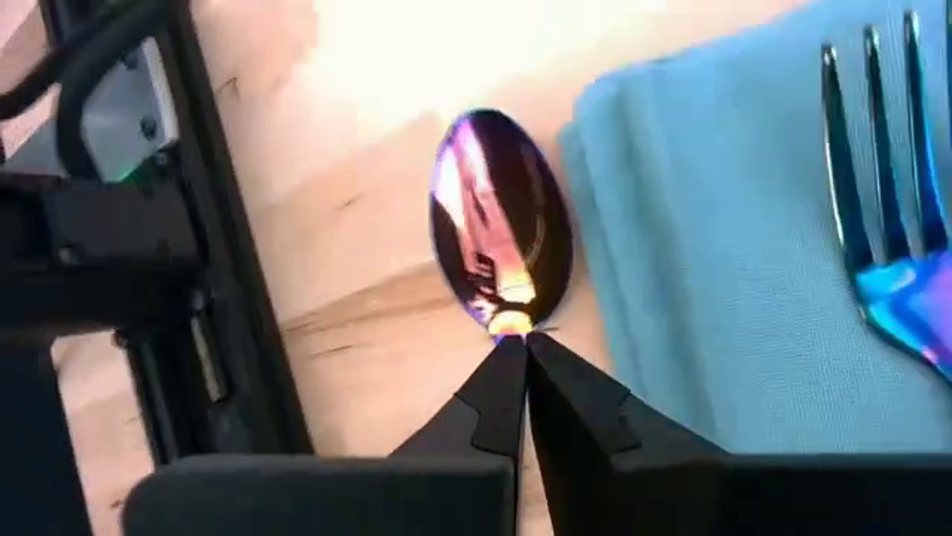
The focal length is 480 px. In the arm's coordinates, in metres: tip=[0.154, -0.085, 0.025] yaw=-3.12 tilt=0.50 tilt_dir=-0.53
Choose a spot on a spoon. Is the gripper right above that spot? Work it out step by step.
Spoon: at (500, 230)
Spot straight below the gripper: (571, 324)
Offset right in the image ≈ -0.014 m
Offset up in the image ≈ 0.028 m
Image right, in the arm's axes = (cos(yaw), sin(yaw)) = (cos(-3.12), sin(-3.12)) = (-1.000, -0.022)
Image up, in the arm's axes = (-sin(yaw), cos(yaw)) = (0.022, -1.000)
Move = offset right × image right + offset up × image up = -0.014 × (-1.000, -0.022) + 0.028 × (0.022, -1.000) = (0.015, -0.028) m
Target = tip + move = (0.154, -0.085) + (0.015, -0.028) = (0.169, -0.113) m
Distance to move = √(0.015² + (-0.028)²) = 0.032 m
Lined up (within 0.02 m)? 0.032 ≥ 0.02, so no
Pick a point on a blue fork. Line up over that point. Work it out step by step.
Blue fork: at (900, 283)
Spot straight below the gripper: (571, 324)
Offset right in the image ≈ 0.074 m
Offset up in the image ≈ 0.016 m
Image right, in the arm's axes = (cos(yaw), sin(yaw)) = (cos(-3.12), sin(-3.12)) = (-1.000, -0.022)
Image up, in the arm's axes = (-sin(yaw), cos(yaw)) = (0.022, -1.000)
Move = offset right × image right + offset up × image up = 0.074 × (-1.000, -0.022) + 0.016 × (0.022, -1.000) = (-0.074, -0.018) m
Target = tip + move = (0.154, -0.085) + (-0.074, -0.018) = (0.080, -0.103) m
Distance to move = √((-0.074)² + (-0.018)²) = 0.076 m
Lined up before the move (within 0.02 m)? 0.076 ≥ 0.02, so no
